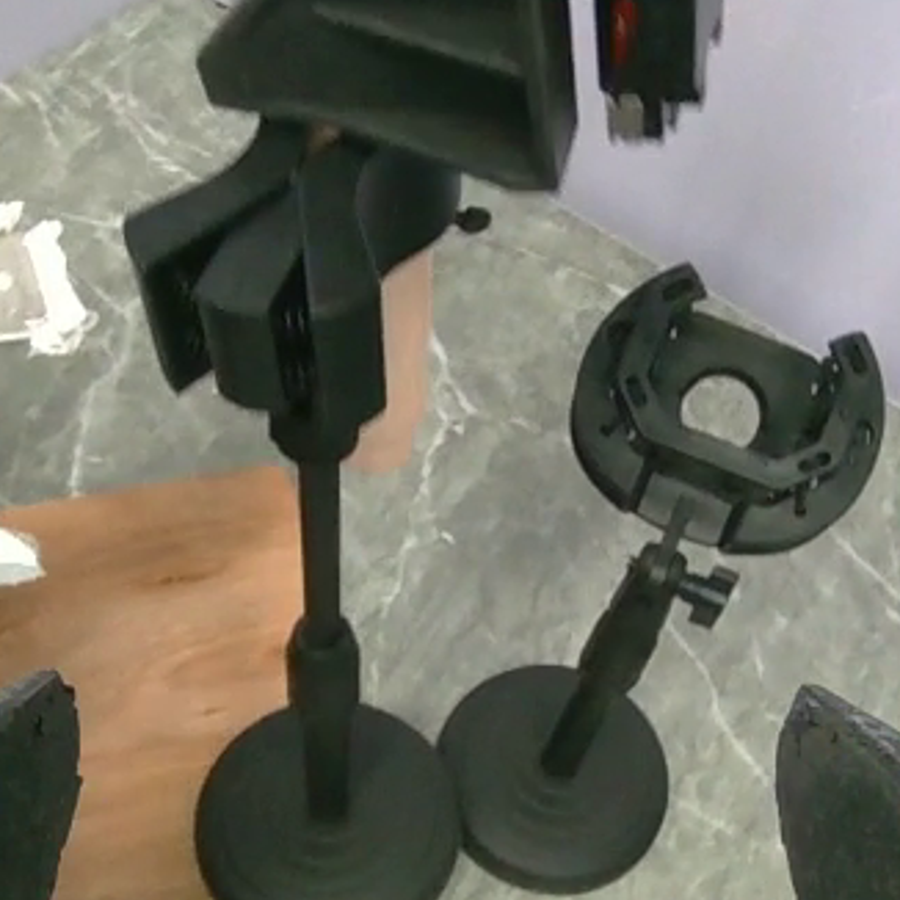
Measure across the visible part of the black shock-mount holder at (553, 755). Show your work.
Real size: about 25.2 cm
Edge pixels: (542, 889), (759, 334)
Size in the image = sqrt((759 - 542)^2 + (889 - 334)^2) = 596 px
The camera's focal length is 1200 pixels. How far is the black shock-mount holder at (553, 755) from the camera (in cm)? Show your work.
Depth = focal length * real size / size in the image = 1200 * 25.2 / 596 = 50.7 cm
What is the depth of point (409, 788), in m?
0.512
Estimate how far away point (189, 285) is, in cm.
23.1
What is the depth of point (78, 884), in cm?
48.8
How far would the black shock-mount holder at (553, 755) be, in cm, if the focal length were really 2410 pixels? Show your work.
Depth = focal length * real size / size in the image = 2410 * 25.2 / 596 = 101.9 cm
